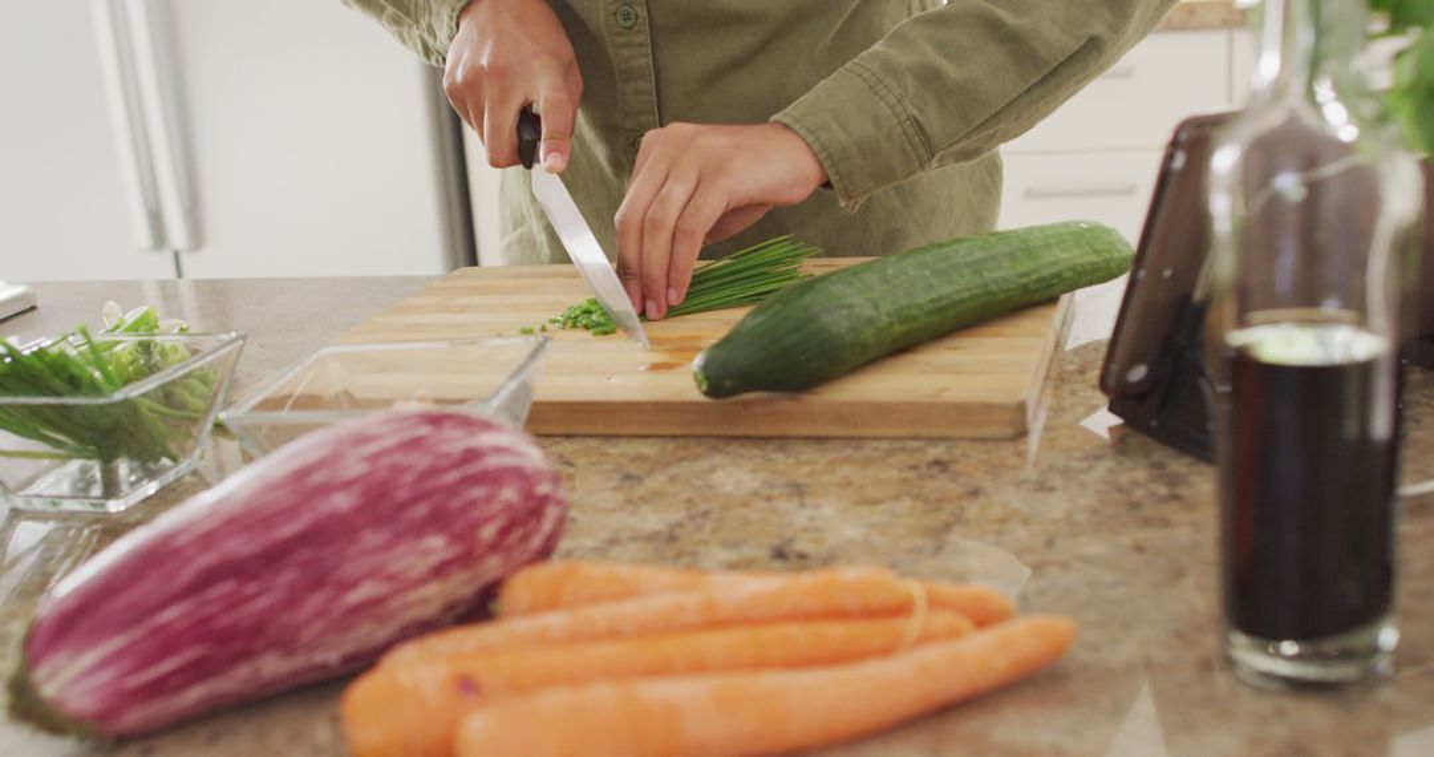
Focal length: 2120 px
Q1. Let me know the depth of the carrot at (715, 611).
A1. 27.5 in, roughly.

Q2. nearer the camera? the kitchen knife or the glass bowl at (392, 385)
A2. Pretty sure it's the glass bowl.

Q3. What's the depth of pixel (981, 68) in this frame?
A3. Roughly 45.2 in from the viewpoint.

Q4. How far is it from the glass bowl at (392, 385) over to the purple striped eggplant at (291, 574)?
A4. Looks like 7.8 in.

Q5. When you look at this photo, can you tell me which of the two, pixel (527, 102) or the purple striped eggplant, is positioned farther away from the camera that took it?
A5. Pixel (527, 102) is the more distant one.

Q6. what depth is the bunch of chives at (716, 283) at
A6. It's roughly 45.4 in from the lens.

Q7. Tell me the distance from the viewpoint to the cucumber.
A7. Looks like 38.9 in.

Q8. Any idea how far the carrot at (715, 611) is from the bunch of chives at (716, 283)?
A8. About 18.6 in.

